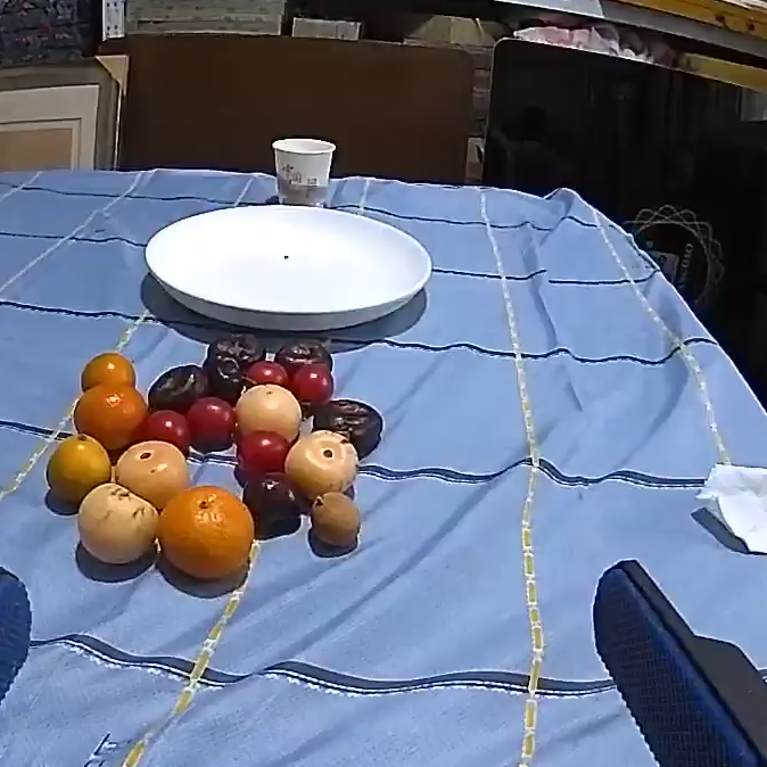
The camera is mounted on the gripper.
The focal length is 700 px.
Query: Before I do anything, I need to know how wide the orange at pixel (207, 529) is.
Result: Approximately 4.6 cm
Query: Which one is closer up, the white plate or the red tomato at pixel (213, 421)?
Result: The red tomato
Query: please estimate depth for the paper cup
Result: Approximately 77.2 cm
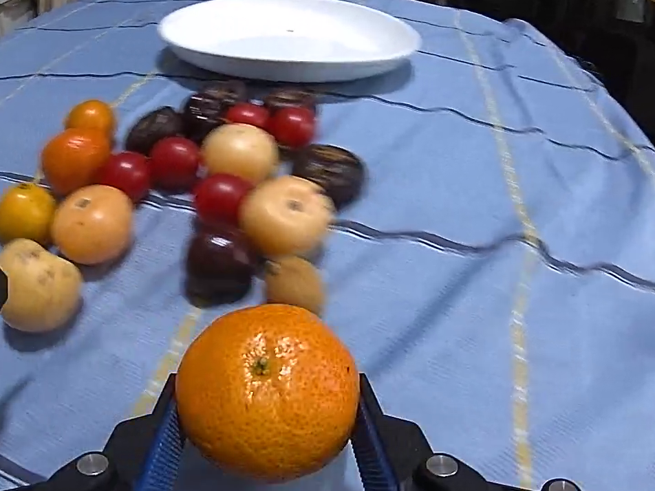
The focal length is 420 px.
Query: Which one is closer up, the red tomato at pixel (127, 170) or the white plate?
Result: The red tomato
Query: please estimate depth for the orange at pixel (265, 384)
Result: Approximately 9.1 cm
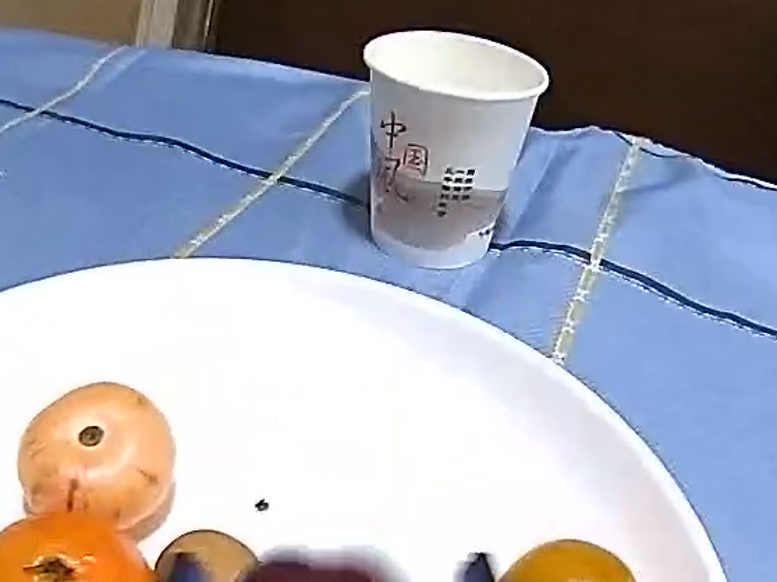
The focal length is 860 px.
Query: please estimate depth for the paper cup
Result: Approximately 29.7 cm
